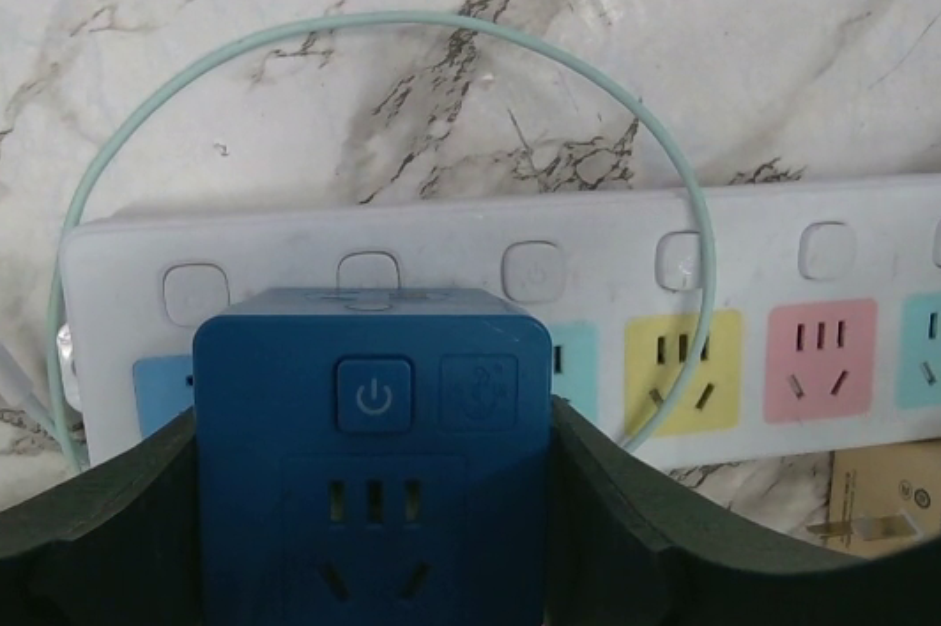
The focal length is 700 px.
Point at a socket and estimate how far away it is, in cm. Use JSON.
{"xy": [819, 342], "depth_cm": 19.5}
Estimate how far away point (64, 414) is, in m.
0.197
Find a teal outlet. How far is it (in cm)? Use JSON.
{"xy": [940, 322], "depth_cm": 19.8}
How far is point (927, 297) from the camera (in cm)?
19.6
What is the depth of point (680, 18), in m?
0.202
